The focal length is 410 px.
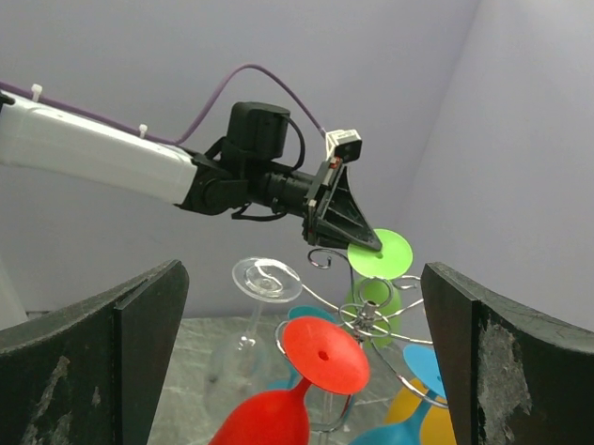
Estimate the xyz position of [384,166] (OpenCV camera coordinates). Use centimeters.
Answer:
(20.5, -13.0, 93.9)

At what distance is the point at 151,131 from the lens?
0.690 metres

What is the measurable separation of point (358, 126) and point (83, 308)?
813mm

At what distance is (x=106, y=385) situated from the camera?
9.6 centimetres

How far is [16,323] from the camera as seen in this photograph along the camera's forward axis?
40.6 centimetres

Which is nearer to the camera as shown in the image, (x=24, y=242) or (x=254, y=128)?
(x=254, y=128)

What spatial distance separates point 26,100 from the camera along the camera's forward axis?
34.2 cm

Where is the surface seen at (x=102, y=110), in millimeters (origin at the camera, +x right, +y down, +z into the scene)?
(-300, -174, 646)

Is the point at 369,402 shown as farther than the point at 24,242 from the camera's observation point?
Yes

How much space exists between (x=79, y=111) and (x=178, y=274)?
32.3 cm

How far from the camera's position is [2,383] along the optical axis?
6.5cm

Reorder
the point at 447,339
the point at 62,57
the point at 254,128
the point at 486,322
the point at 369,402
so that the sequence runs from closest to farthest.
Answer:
the point at 486,322 → the point at 447,339 → the point at 254,128 → the point at 62,57 → the point at 369,402

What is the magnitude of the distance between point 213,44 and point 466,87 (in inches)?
21.60

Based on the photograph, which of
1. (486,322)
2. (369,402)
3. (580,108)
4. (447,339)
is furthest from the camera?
(369,402)

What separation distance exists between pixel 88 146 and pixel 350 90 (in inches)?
22.18

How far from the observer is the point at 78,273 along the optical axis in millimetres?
742

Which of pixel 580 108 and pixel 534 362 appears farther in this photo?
pixel 580 108

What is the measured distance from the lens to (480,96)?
2.763 feet

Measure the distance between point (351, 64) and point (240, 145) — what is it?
41.5cm

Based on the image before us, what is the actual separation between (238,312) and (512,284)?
1.895 feet

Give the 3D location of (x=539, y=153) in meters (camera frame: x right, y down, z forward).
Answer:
(0.445, -0.126, 0.718)

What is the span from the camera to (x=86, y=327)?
0.089 metres

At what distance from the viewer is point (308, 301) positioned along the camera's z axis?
1018mm
